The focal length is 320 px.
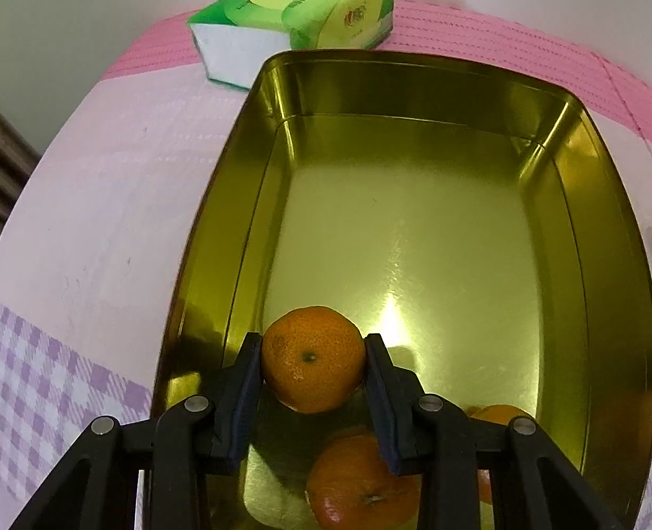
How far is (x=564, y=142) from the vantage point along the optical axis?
142mm

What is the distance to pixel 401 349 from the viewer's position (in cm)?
12.8

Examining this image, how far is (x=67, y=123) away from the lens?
22.8cm

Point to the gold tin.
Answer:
[631, 322]

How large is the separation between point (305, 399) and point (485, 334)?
8.2 cm

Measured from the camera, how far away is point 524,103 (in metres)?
0.14

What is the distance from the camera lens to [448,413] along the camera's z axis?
0.238 ft

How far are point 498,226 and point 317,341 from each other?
0.11m

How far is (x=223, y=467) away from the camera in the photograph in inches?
2.45

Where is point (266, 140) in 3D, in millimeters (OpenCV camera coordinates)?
(-30, -63, 154)

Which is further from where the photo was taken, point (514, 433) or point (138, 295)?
point (138, 295)

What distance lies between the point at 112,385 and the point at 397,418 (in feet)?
0.45

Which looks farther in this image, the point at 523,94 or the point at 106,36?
the point at 106,36

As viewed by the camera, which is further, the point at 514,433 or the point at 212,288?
the point at 212,288

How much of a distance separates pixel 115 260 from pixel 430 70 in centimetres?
20.1

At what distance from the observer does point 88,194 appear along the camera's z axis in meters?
0.18

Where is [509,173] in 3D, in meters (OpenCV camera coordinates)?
(0.105, -0.051, 0.157)

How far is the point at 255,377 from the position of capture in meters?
0.10
